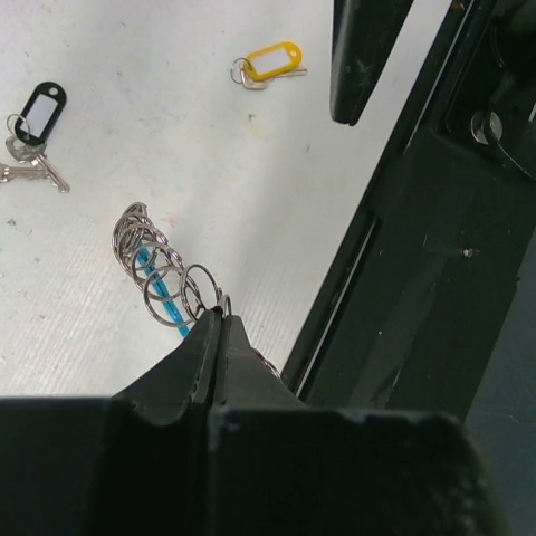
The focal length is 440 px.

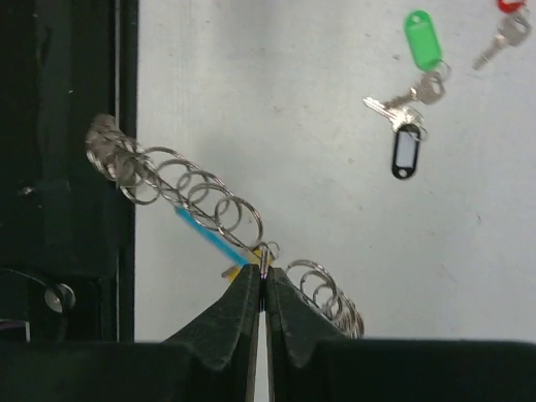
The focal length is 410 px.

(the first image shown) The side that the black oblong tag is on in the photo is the left.
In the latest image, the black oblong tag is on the right.
